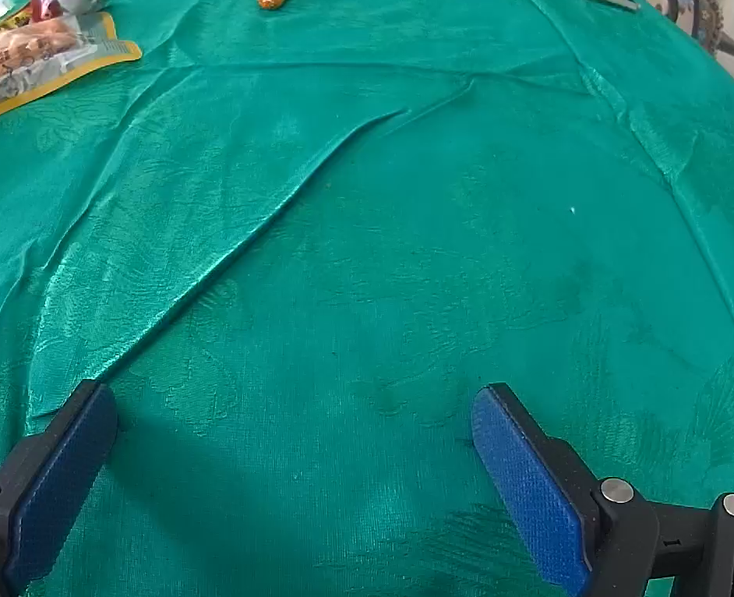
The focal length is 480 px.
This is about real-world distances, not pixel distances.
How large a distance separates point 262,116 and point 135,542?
163mm

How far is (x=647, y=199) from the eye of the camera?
185 millimetres

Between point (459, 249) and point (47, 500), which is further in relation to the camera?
point (459, 249)

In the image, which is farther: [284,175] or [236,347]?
[284,175]

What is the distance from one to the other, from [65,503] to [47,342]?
2.46 inches

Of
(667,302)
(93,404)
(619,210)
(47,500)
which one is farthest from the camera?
(619,210)

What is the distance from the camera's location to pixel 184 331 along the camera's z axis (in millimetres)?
126

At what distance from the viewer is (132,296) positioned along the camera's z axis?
0.426ft

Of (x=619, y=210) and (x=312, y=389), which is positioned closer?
(x=312, y=389)

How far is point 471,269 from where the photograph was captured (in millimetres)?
151

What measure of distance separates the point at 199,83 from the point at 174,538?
0.190 meters

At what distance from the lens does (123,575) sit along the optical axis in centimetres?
8.8

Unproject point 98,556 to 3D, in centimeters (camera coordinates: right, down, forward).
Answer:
(-6.0, 6.3, 8.9)

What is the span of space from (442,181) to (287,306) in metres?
0.077

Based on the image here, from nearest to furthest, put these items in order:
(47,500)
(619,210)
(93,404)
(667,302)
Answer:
(47,500), (93,404), (667,302), (619,210)

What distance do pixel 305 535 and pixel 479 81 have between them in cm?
21.3

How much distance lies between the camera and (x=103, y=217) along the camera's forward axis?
0.145 meters

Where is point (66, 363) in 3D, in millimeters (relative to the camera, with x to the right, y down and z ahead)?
(-83, 20, 115)

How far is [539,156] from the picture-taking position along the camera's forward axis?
0.623 feet

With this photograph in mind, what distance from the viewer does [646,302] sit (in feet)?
0.498

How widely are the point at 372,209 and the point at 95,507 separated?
124 mm

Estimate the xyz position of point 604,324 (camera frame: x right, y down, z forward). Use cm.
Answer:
(7.9, 1.0, 14.5)

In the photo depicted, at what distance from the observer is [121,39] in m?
0.221
